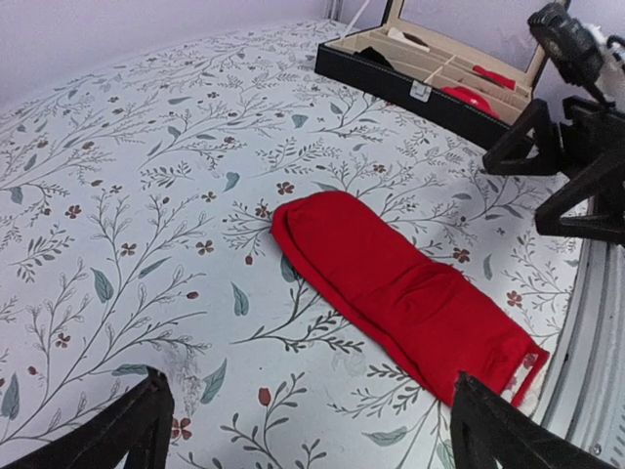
1. Which is further into the scene, pixel 257,228 or pixel 344,399? Tell me briefly.
My answer is pixel 257,228.
2. Which is further into the scene, pixel 469,160 or pixel 358,78? Tell me briefly.
My answer is pixel 358,78.
3. Which is further into the scene, pixel 359,283 or pixel 174,124? Tell me briefly.
My answer is pixel 174,124.
4. Tell me how far into the scene pixel 79,234 sits, measured from the camera. Give it in mm. Tell me briefly.
Estimated at 234 mm.
5. Can you measure pixel 257,228 to pixel 79,234 (mm)? Tell me briefly.
Best guess: 154 mm.
